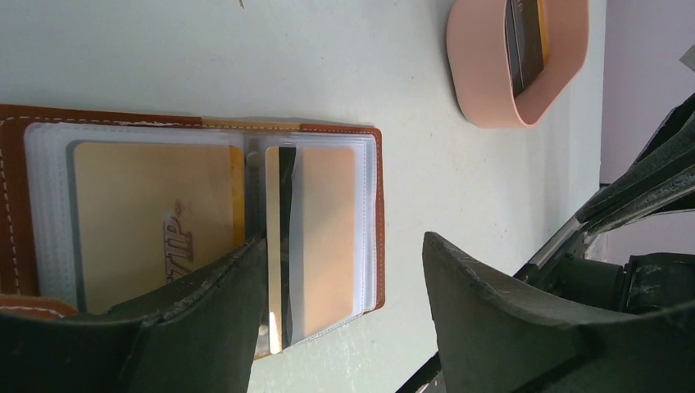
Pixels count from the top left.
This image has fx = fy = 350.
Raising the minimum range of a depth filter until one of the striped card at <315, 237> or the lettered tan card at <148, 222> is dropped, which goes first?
The lettered tan card.
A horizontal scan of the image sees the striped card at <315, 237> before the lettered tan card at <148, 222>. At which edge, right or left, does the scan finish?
Left.
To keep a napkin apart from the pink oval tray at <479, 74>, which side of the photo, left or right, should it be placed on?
Left.
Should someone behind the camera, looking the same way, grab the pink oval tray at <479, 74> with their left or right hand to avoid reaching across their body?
Right.
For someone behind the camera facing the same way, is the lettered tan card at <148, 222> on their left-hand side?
Yes.
